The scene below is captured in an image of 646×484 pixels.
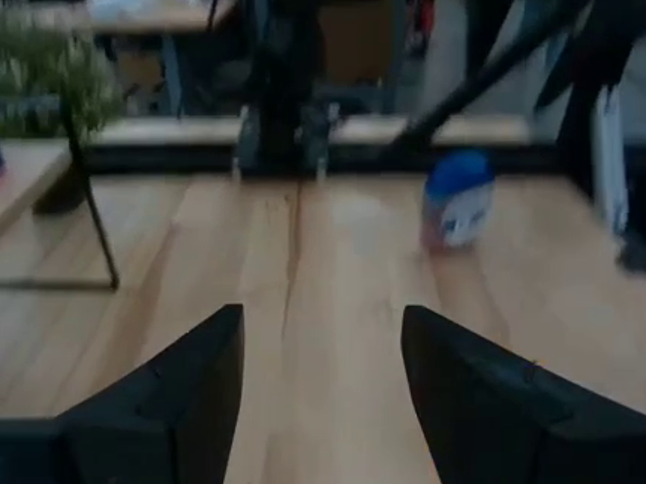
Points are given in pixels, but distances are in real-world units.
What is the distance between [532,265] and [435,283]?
0.10m

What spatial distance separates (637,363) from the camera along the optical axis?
386 millimetres

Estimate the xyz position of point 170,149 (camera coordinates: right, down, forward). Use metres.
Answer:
(-0.212, -0.128, 0.659)

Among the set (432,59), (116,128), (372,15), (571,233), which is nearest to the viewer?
(571,233)

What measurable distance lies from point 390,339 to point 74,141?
0.961ft

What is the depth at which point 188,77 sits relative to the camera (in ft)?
8.01

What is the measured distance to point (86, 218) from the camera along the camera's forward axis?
544mm

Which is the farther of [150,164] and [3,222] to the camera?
[150,164]

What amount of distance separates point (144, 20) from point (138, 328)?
5.795 ft

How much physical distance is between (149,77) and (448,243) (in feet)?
10.32

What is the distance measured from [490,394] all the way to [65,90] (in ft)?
1.68

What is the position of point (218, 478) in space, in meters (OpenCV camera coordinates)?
(-0.018, 0.040, 0.080)

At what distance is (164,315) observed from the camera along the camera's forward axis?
41.7 cm

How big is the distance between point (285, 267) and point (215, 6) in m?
1.91

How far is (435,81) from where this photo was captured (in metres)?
3.34

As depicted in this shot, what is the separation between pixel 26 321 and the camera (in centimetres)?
40.5

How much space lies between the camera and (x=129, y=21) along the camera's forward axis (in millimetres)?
1800

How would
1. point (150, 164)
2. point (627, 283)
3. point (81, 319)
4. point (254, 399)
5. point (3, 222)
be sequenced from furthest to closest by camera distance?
1. point (150, 164)
2. point (627, 283)
3. point (81, 319)
4. point (254, 399)
5. point (3, 222)

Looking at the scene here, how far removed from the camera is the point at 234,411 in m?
0.09

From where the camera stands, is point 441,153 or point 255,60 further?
point 441,153

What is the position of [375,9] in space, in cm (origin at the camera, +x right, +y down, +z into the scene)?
(23.2, -104.6, 221.4)

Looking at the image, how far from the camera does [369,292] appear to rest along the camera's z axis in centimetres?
44.7

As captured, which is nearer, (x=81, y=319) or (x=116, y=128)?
(x=81, y=319)
